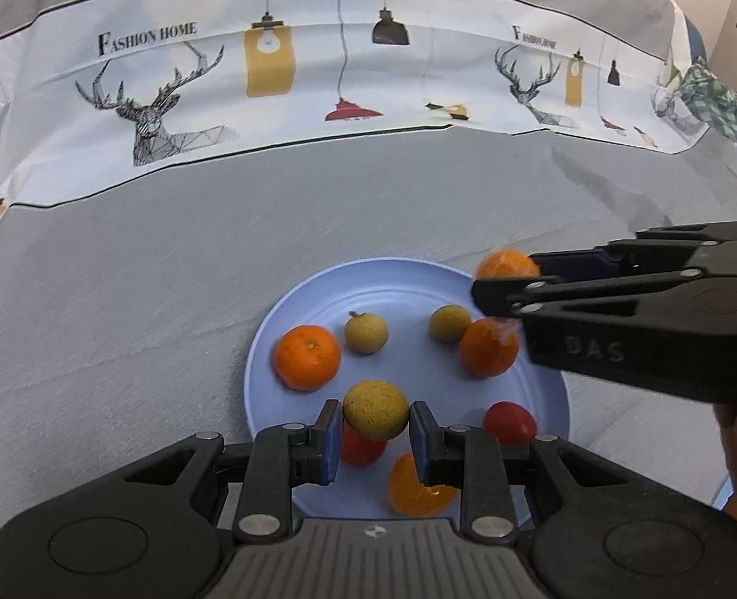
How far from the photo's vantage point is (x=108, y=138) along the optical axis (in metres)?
0.369

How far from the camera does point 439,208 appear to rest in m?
0.371

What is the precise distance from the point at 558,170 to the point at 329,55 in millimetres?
337

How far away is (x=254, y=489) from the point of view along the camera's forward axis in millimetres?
71

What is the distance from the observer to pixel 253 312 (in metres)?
0.266

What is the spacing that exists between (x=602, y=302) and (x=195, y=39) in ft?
1.668

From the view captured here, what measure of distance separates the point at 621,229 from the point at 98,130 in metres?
0.652

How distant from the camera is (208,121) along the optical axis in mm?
416

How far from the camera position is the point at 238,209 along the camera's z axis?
32.9 cm

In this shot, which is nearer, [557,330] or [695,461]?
[557,330]

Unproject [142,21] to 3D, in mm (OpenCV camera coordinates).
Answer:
(-271, -333, 326)

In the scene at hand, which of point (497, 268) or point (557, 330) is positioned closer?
point (557, 330)

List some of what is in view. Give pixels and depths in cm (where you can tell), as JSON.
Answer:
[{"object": "yellow-green round fruit", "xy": [376, 409], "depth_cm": 14.0}, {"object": "light blue plate", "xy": [389, 283], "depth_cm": 28.3}, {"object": "green checked fabric", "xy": [735, 118]}, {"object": "grey cloth", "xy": [123, 305], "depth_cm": 24.9}]

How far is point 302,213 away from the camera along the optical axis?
0.338 m

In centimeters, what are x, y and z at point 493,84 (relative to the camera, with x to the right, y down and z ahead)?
(21.1, -37.2, 58.8)

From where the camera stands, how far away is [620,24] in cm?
60.9

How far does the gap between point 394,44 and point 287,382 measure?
483 millimetres
